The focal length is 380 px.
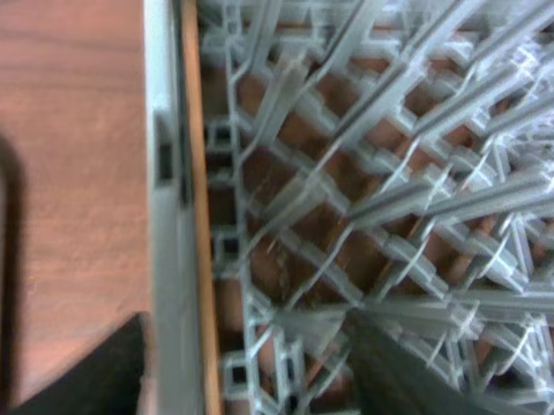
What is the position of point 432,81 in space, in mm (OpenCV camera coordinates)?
(103, -85, 260)

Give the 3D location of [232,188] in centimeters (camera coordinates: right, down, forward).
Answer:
(-2.6, -1.1, 21.5)

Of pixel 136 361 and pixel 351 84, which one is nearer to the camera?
pixel 136 361

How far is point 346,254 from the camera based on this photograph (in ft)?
0.741

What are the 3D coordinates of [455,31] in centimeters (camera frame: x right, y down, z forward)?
(12.5, -12.4, 27.5)

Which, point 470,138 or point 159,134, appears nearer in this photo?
point 159,134

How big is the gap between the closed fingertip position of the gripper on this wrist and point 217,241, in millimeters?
114

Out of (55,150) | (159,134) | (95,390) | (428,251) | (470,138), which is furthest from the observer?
(470,138)

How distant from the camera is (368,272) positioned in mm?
227

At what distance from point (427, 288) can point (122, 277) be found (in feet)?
0.577

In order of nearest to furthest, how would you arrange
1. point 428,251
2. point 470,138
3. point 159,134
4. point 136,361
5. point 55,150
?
point 136,361, point 159,134, point 55,150, point 428,251, point 470,138

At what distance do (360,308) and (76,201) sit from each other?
0.174 meters

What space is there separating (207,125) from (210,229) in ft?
0.205

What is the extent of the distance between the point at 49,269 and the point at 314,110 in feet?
0.597

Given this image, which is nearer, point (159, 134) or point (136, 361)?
point (136, 361)

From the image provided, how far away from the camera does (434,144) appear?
0.822 ft

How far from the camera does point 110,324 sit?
7.78 inches

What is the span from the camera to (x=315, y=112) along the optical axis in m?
0.238

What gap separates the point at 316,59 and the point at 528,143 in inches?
5.82

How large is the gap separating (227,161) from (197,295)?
0.107 metres

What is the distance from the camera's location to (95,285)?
20.0 centimetres

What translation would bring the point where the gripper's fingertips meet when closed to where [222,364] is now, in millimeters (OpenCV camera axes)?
(-19, 47, 97)

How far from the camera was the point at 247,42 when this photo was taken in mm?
231

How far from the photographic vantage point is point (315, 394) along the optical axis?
0.652 feet

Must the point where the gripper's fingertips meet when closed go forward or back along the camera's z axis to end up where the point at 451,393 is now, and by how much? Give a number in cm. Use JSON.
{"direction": "back", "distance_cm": 3.4}

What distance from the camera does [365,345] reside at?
8.7 centimetres

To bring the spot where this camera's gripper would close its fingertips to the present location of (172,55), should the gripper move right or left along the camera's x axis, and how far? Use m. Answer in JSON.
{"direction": "left", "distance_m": 0.030}
